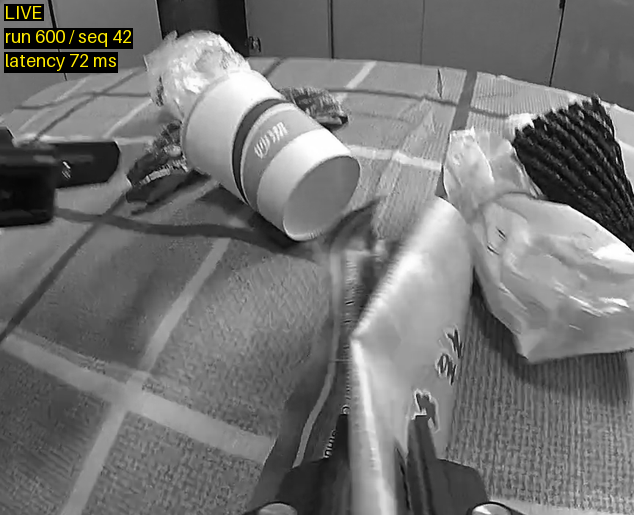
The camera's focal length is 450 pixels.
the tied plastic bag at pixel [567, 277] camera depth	145 mm
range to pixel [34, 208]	116 mm
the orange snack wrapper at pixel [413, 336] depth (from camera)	132 mm
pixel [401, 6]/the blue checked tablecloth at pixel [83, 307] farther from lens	pixel [401, 6]
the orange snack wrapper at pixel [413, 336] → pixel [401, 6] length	1424 mm
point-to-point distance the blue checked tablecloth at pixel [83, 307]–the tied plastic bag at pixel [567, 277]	228 mm
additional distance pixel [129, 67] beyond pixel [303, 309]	1284 mm
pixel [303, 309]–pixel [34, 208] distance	123 mm
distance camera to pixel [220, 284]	218 mm
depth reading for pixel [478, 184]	200 mm
